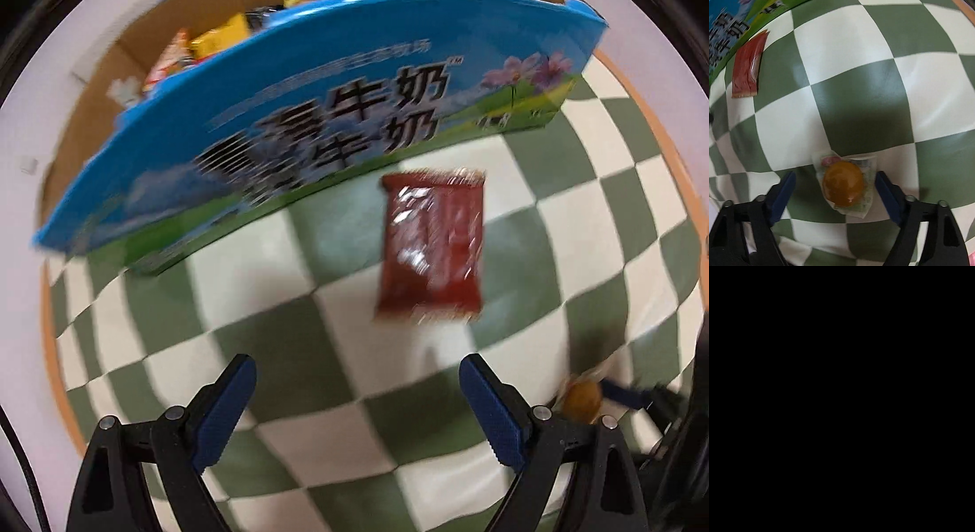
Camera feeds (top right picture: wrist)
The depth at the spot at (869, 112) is 10.2 centimeters.
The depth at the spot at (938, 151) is 9.0 centimeters.
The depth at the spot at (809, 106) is 11.2 centimeters.
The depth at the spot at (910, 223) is 4.6 centimeters.
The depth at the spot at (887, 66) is 9.0 centimeters.
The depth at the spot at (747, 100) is 13.1 centimeters.
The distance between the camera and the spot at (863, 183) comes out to 10.3 centimeters.
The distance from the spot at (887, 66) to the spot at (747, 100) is 16.8 centimeters.
